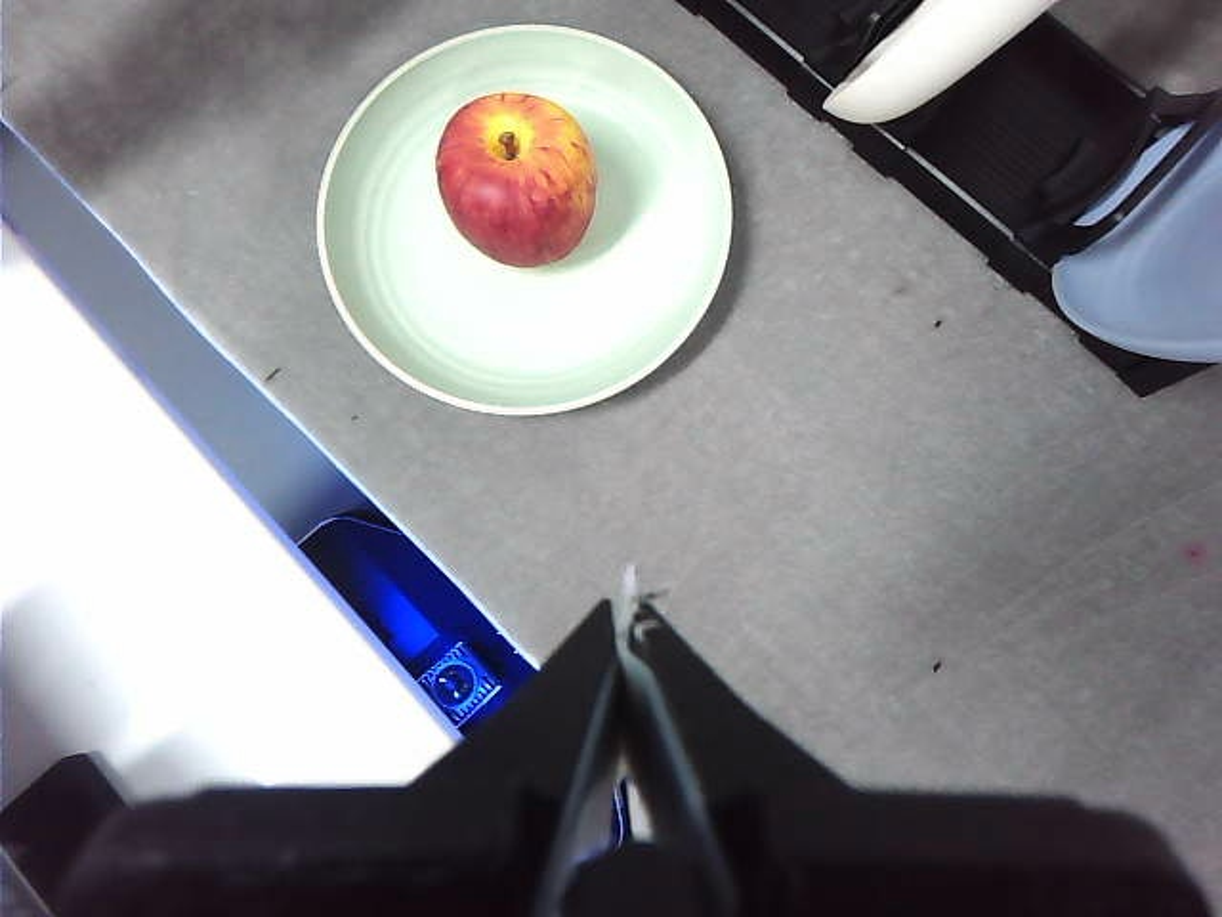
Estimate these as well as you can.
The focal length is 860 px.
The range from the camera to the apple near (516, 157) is 379 mm.
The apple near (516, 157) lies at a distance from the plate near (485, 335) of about 88 mm.
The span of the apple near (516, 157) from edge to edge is 68 mm.
